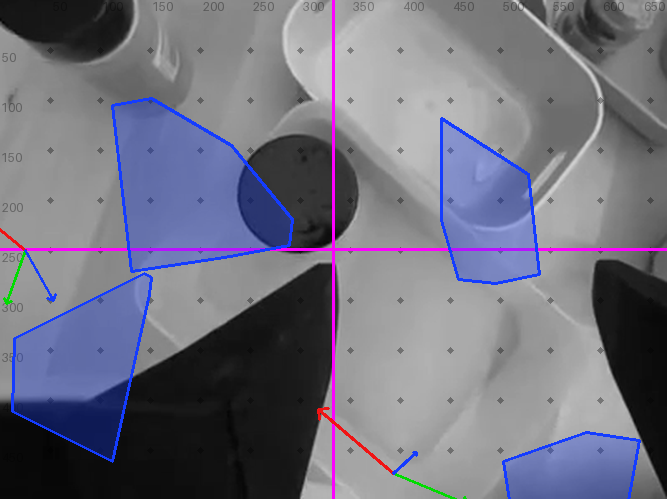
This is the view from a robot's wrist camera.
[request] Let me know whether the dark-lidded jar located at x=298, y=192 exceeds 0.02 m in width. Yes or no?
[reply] yes
